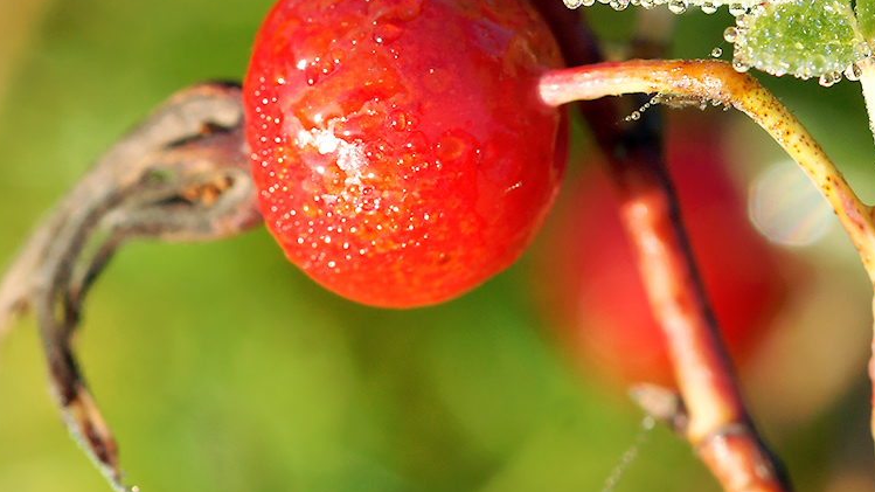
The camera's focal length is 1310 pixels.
Tell me how far into the scene the dried curled leaf at 118,212 sits, measured from the camera. Answer in a sentence.
Answer:
I'd say 56 mm.
Please tell me the depth of the surface at 280,46 as seen from the camera. Answer in a sentence.
Answer:
It's about 49 mm away.
Is the glossy berry skin at 401,123 nearer than 100 mm to the camera or not? Return a boolean.
Answer:
true
